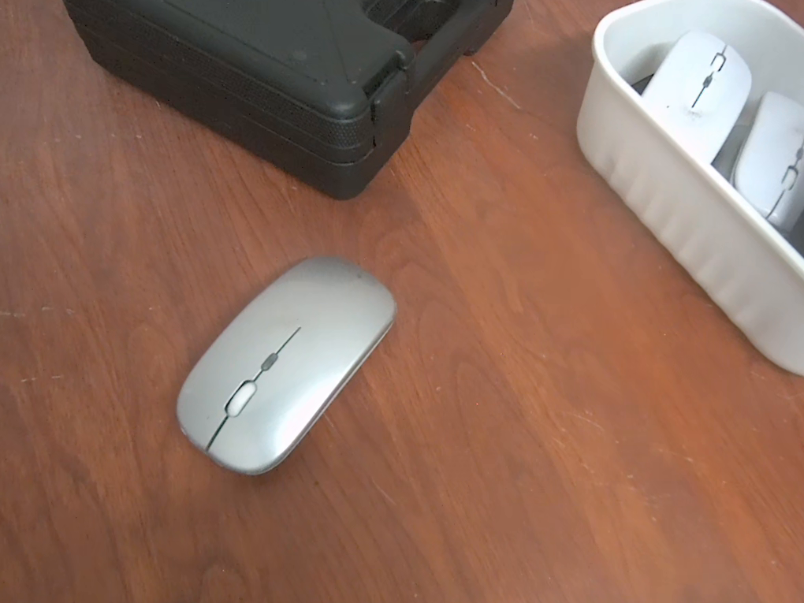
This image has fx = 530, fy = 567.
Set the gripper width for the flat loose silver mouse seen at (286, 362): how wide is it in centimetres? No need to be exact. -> The flat loose silver mouse seen at (286, 362): about 6 centimetres.
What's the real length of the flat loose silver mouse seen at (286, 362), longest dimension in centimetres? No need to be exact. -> My estimate is 11 centimetres.
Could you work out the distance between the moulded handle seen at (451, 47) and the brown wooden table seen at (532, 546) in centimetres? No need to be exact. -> It comes to 27 centimetres.
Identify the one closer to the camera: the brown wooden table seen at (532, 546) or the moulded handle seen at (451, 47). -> Should be the brown wooden table.
